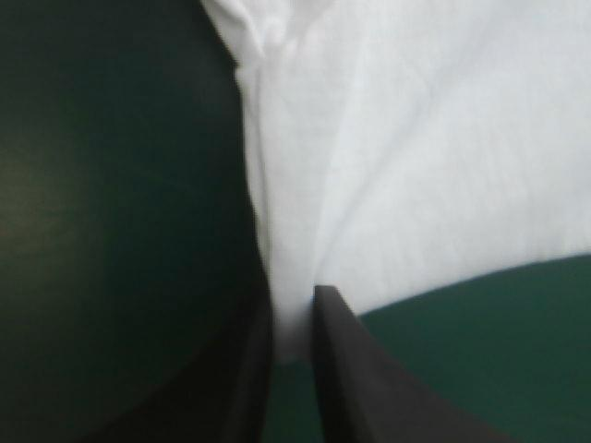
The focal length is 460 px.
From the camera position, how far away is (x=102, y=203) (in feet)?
0.413

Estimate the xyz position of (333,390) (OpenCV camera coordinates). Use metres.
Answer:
(0.008, 0.035, 0.084)

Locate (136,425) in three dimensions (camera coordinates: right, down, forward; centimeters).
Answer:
(-2.1, 3.0, 6.2)

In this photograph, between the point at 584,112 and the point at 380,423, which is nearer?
the point at 380,423

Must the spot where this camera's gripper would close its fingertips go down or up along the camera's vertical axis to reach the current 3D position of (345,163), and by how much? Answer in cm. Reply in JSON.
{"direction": "up", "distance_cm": 4.2}

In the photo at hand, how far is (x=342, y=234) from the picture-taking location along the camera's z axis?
0.134 metres

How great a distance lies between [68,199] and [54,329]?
3.7cm

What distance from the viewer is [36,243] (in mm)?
125

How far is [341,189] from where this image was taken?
0.132 meters

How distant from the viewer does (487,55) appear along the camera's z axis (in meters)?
0.142

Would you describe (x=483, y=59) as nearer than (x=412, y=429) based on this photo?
No

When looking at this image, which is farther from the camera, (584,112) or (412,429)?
(584,112)

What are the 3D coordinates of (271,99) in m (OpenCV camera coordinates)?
(-0.005, -0.028, 0.126)

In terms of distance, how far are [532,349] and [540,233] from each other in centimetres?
3.8

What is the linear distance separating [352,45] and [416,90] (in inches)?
0.93

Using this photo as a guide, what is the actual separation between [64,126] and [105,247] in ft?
0.113

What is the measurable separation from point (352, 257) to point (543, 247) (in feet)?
0.213

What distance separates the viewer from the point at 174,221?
12.9 cm

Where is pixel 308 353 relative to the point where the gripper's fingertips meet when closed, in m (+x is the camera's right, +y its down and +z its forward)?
(0.003, 0.011, 0.004)

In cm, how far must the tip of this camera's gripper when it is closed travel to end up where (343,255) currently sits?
2.5

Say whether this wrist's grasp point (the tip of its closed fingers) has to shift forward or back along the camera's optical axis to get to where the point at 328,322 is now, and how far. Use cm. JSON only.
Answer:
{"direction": "back", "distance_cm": 2.4}

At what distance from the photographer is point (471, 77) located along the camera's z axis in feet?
0.463

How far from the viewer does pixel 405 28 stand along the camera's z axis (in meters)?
0.135

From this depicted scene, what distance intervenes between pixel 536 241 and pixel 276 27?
0.346ft

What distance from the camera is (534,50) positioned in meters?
0.144
